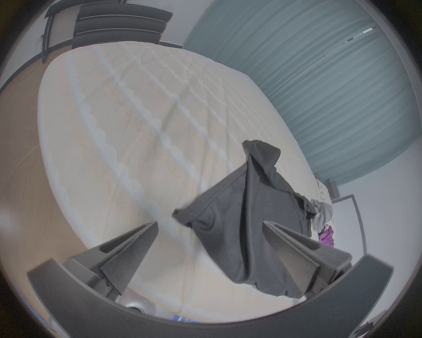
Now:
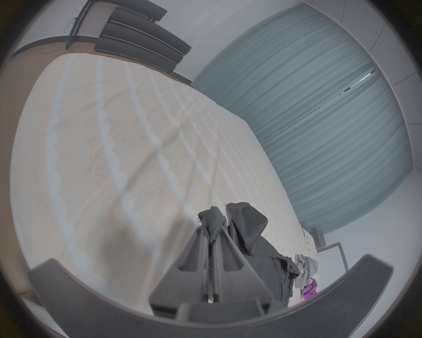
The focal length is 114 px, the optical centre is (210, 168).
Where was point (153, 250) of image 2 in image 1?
[192, 173]
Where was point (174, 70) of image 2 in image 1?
[160, 40]
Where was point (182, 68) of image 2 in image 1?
[168, 36]
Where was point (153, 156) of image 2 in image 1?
[175, 106]
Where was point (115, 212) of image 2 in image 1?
[158, 147]
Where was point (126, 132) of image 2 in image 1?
[147, 92]
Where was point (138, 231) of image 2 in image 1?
[178, 159]
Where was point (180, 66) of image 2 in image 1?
[165, 34]
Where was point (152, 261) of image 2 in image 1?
[193, 182]
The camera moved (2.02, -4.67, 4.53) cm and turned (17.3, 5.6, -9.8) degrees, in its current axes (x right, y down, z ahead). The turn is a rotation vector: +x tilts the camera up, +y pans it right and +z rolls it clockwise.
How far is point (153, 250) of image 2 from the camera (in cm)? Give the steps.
Match in image 1: (192, 173)
Lens distortion: too large to triangulate
Depth by eye ≈ 10.7 cm
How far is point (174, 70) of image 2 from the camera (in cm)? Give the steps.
Match in image 1: (160, 40)
Lens distortion: too large to triangulate
Depth by eye ≈ 143.5 cm
